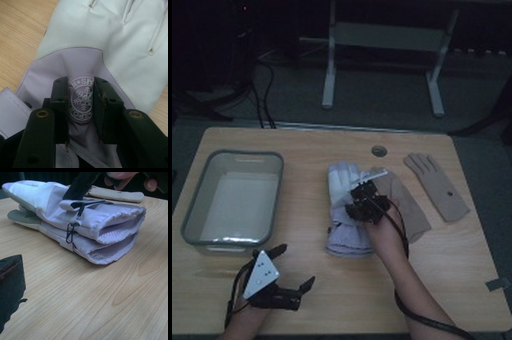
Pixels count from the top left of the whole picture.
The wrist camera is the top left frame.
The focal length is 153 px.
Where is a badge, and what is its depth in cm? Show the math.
Pixel: (81, 100)
Opposite edges: (78, 122), (81, 77)
Span in the image = √((81 - 78)² + (122 - 77)²) = 45 px
Physical span ≈ 3.0 cm
Distance = focal length · physical span / span in the image = 153 · 3.0 / 45 = 10.2 cm
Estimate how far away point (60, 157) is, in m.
0.082
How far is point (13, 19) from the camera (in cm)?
20.8
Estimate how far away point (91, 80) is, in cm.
10.4
